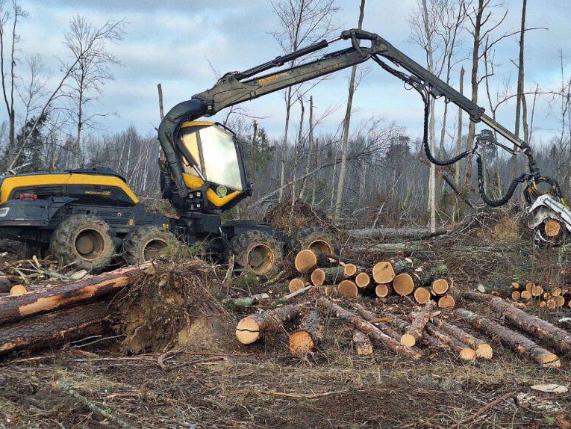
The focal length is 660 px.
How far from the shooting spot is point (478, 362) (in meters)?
6.30

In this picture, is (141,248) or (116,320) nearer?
(116,320)

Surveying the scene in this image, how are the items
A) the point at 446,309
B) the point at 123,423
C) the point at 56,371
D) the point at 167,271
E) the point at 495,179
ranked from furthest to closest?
1. the point at 495,179
2. the point at 446,309
3. the point at 167,271
4. the point at 56,371
5. the point at 123,423

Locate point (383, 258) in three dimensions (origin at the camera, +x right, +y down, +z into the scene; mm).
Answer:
(1504, 684, 10138)

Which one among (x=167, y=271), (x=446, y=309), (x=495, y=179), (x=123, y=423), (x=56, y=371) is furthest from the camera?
(x=495, y=179)

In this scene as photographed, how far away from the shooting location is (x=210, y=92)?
34.9 ft

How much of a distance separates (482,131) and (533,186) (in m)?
1.21

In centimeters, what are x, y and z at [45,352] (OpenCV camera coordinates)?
(-231, 132, 634)

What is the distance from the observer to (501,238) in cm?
1294

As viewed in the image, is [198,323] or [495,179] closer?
[198,323]

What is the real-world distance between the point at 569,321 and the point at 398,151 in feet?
79.9

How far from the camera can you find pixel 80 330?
6.57m

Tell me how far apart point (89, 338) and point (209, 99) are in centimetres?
501

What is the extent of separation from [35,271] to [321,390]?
18.3ft

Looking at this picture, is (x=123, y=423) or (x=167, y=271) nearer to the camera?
(x=123, y=423)

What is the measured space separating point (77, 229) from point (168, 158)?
1759 millimetres

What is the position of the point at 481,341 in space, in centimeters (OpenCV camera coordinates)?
(196, 127, 656)

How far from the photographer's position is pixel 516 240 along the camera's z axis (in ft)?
40.4

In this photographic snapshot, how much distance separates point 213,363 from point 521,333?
144 inches

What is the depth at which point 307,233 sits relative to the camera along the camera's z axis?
35.1 feet

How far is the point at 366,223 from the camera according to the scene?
18.0m

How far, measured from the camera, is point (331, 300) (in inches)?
332

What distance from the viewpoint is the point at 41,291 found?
250 inches
